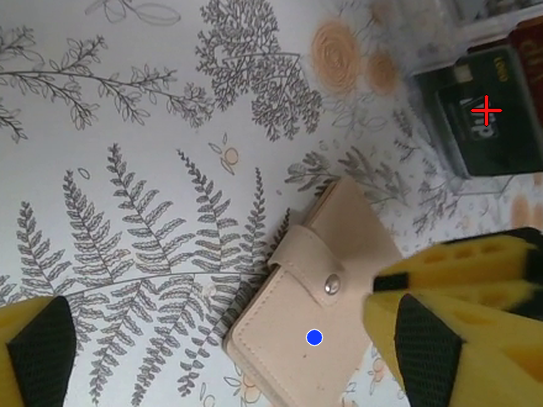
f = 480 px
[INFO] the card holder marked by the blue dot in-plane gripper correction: Right by 4.0 cm and down by 10.9 cm
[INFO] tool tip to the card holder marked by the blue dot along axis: 9.3 cm
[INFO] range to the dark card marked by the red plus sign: 29.5 cm
